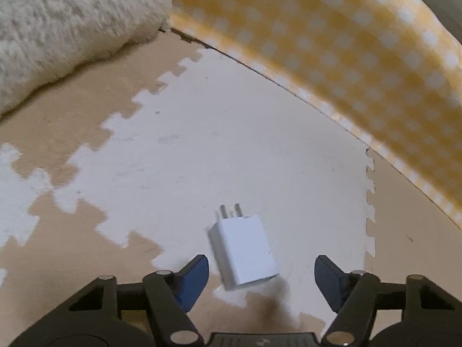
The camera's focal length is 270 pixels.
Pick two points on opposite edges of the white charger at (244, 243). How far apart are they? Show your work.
Actual size ≈ 4.1 cm
Endpoints: (212, 254), (266, 236)
Size in pixels = sqrt((266 - 212)^2 + (254 - 236)^2) = 57 px
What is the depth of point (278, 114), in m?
0.319
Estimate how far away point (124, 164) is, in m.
0.189
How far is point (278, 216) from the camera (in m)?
0.235
